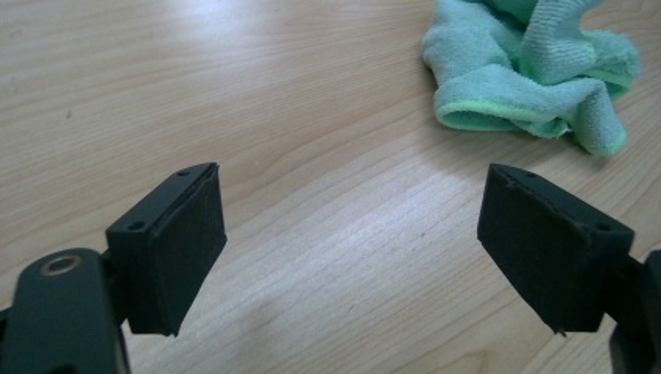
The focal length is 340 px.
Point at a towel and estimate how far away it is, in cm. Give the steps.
Location: (533, 75)
Opposite edges: (423, 44), (630, 83)
Size in pixels = sqrt((630 - 423)^2 + (83 - 44)^2) = 211 px
True size: about 12.1 cm
Depth = focal length * true size / size in pixels = 340 * 12.1 / 211 = 19.5 cm
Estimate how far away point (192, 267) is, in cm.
8.2
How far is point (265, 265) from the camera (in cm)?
15.2
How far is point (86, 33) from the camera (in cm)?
22.7
